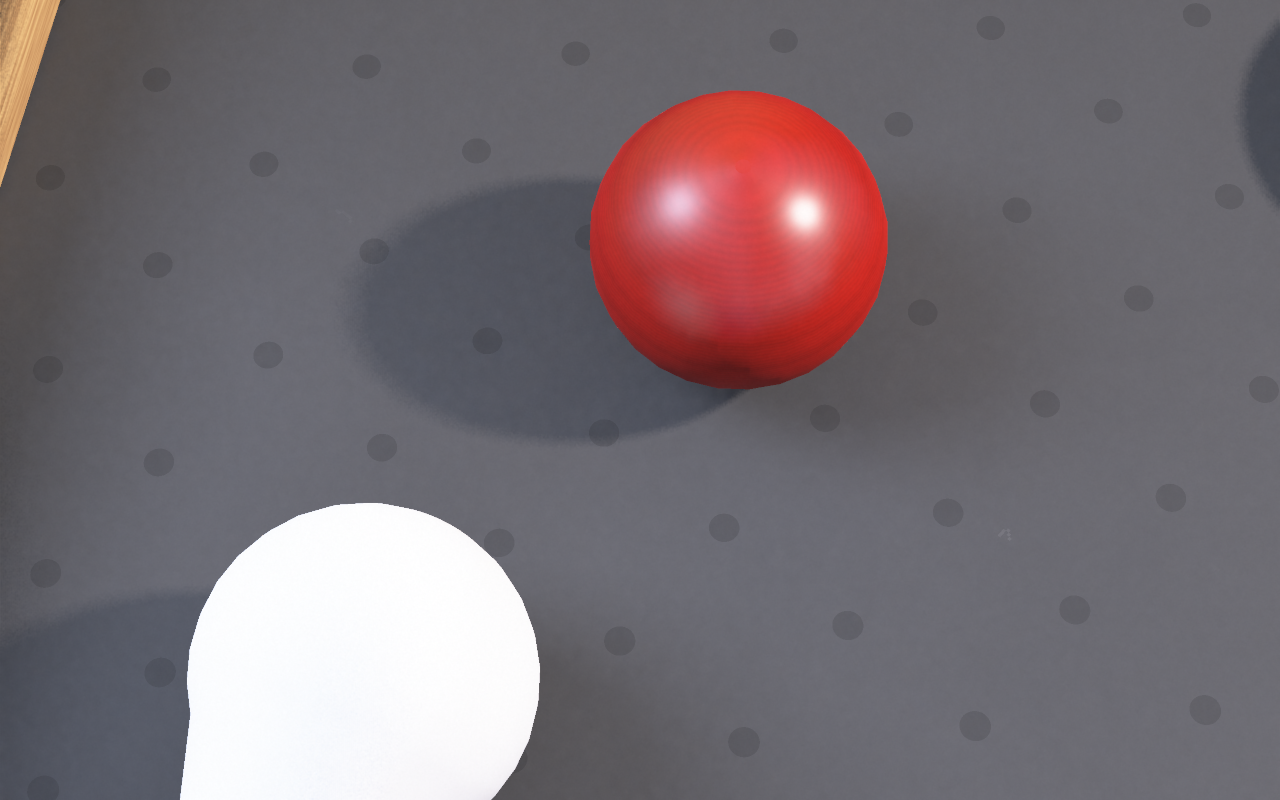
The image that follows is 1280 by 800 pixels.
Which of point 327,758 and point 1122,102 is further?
point 1122,102

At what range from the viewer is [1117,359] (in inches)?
17.55

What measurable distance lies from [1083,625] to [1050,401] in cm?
3.5

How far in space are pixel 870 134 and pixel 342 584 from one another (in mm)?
127

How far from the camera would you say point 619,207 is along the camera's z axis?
41.7 cm

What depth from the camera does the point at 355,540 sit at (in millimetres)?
386

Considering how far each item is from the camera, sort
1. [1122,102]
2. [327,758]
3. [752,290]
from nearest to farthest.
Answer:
[327,758] → [752,290] → [1122,102]

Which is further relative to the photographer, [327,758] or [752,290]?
[752,290]

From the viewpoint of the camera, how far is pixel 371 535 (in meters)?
0.39

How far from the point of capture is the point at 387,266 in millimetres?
452

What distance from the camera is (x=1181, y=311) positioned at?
449 mm

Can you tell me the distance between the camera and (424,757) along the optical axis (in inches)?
14.95

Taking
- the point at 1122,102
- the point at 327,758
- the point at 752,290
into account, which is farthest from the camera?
the point at 1122,102

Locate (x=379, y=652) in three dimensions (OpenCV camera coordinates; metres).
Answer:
(-0.033, 0.032, 0.377)

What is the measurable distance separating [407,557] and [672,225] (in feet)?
0.20

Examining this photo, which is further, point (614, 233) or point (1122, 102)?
point (1122, 102)

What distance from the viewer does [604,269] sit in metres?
0.42

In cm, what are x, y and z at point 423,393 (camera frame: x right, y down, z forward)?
(-3.2, -0.1, 44.3)

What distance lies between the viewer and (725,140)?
0.41m

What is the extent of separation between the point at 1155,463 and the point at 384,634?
125 millimetres

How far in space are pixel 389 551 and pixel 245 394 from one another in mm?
67

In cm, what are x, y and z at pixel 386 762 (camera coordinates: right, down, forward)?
(-3.2, 4.6, 37.8)

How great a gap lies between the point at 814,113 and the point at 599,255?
37 millimetres
